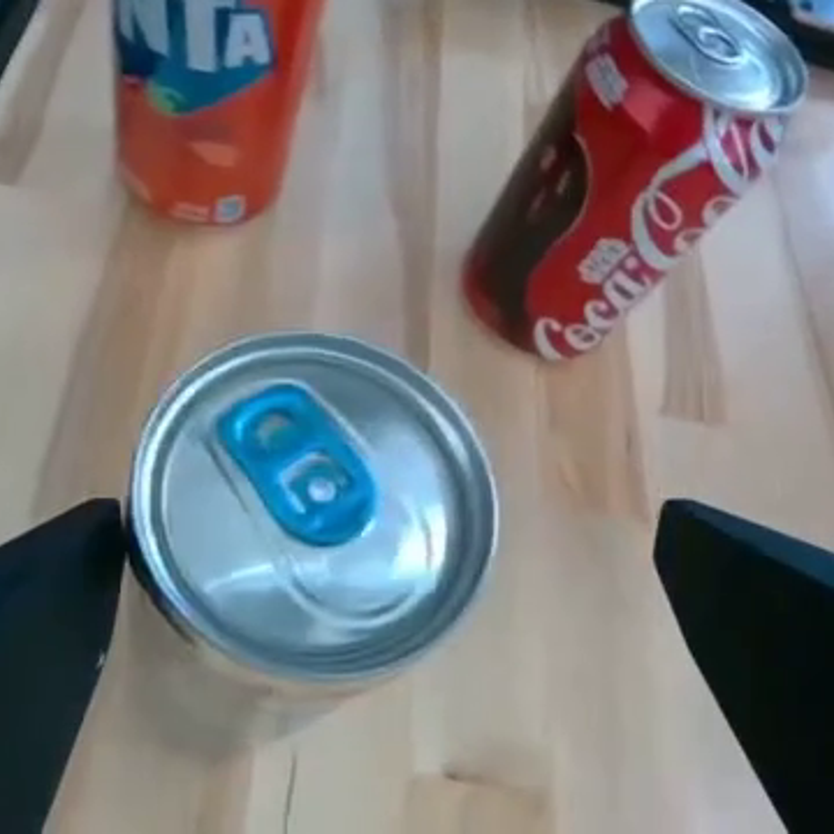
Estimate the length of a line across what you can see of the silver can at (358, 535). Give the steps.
True size ≈ 5.1 cm
Edge pixels: (134, 546), (495, 529)
Size in pixels = √((495 − 134)² + (546 − 529)²) = 361 px
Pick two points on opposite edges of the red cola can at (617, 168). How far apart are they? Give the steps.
True size ≈ 6.1 cm
Edge pixels: (540, 125), (712, 222)
Size in pixels = √((712 − 540)² + (222 − 125)²) = 197 px
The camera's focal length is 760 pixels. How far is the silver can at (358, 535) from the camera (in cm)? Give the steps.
Distance = focal length × true size ÷ size in pixels = 760 × 5.1 ÷ 361 = 10.7 cm
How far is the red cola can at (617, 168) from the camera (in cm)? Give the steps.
Distance = focal length × true size ÷ size in pixels = 760 × 6.1 ÷ 197 = 23.5 cm
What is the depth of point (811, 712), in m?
0.078
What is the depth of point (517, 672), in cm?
23.8
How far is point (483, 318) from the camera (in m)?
0.297
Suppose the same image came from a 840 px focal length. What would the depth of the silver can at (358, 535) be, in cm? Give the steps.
Distance = focal length × true size ÷ size in pixels = 840 × 5.1 ÷ 361 = 11.9 cm
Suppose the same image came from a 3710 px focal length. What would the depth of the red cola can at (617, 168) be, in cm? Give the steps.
Distance = focal length × true size ÷ size in pixels = 3710 × 6.1 ÷ 197 = 114.9 cm
